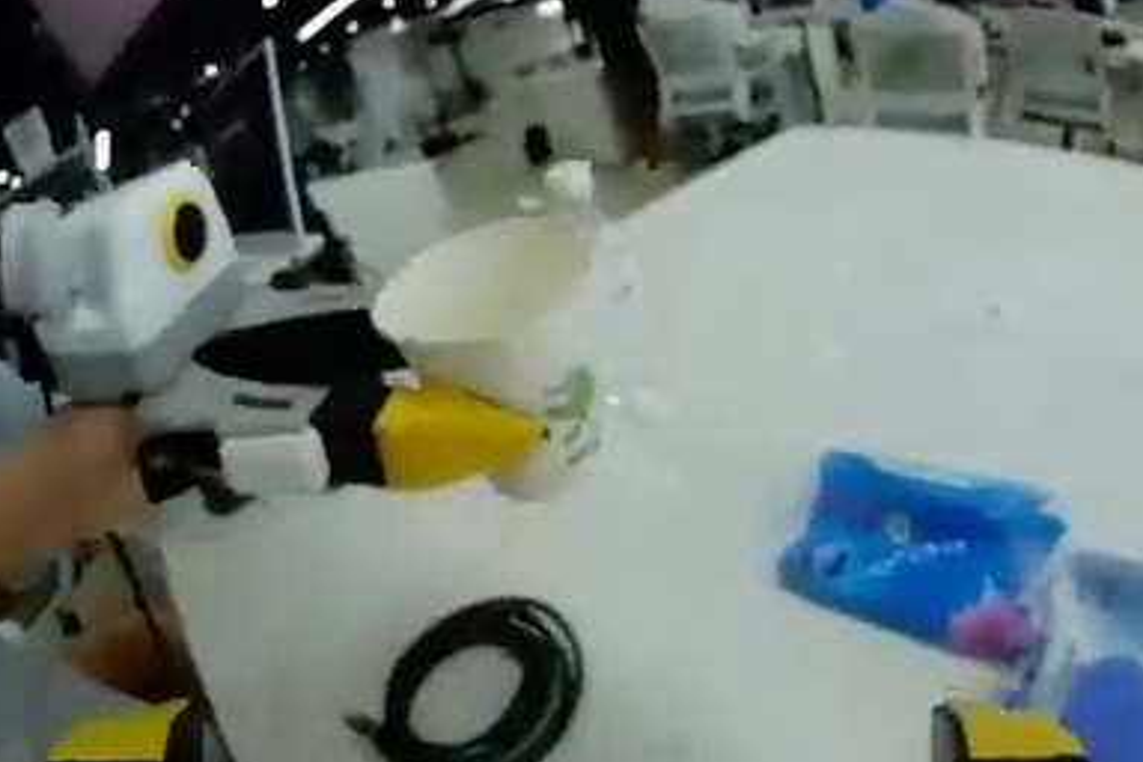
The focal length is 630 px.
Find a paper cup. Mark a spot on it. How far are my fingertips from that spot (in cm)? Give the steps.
Where the fingertips would meet: at (612, 697), depth: about 12.8 cm
Paper cup: at (492, 311), depth: about 19.4 cm
Ahead = object depth - fingertip depth = 19.4 - 12.8 = 6.6 cm
Right of the fingertips: about -3.2 cm
Down from the fingertips: about -9.6 cm
Straight-line distance = sqrt(ahead^2 + right^2 + down^2) = sqrt(6.6^2 + (-3.2)^2 + (-9.6)^2) = 12.1 cm
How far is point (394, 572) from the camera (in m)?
0.39
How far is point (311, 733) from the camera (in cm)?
30.2
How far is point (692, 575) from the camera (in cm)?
31.9
